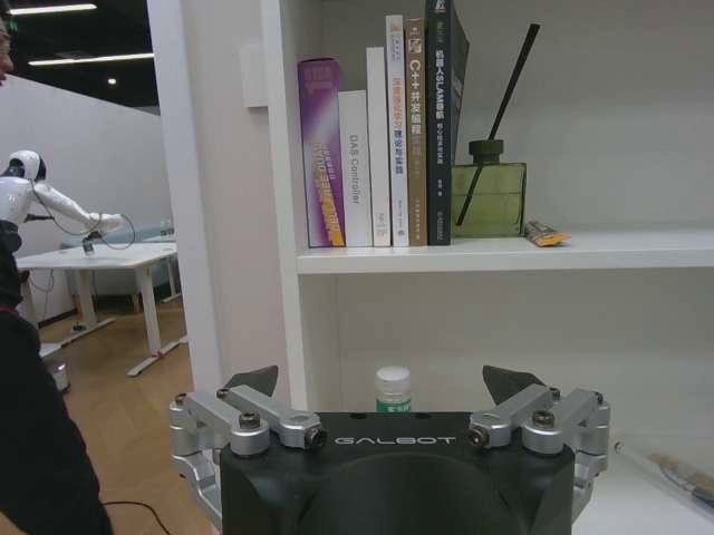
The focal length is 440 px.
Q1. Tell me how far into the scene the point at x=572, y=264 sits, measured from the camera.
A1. 42.4 centimeters

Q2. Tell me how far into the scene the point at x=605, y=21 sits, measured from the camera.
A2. 58.6 centimeters

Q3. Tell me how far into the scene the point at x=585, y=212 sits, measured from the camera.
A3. 64.1 centimeters

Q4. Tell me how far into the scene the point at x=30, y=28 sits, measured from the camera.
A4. 492.5 centimeters

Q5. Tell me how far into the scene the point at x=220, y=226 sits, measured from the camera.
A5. 71.1 centimeters

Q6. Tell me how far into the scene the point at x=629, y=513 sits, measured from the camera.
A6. 54.6 centimeters

